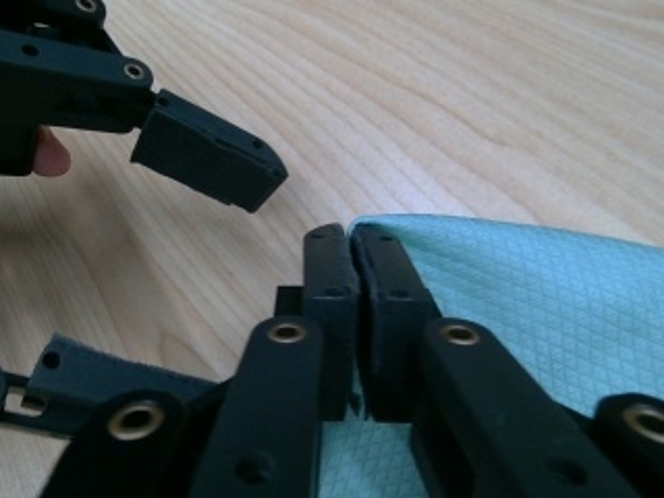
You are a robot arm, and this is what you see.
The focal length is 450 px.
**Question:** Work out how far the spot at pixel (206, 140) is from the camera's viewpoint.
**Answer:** That's 12.0 cm.

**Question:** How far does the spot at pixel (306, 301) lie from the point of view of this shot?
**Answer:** About 7.4 cm from the camera.

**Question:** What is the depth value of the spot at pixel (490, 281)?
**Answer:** Its depth is about 10.9 cm.

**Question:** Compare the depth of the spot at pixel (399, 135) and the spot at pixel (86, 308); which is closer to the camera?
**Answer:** It's the spot at pixel (86, 308).

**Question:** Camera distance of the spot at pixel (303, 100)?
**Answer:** Approximately 18.1 cm.

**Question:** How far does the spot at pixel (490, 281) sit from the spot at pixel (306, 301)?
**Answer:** It's about 5.5 cm.

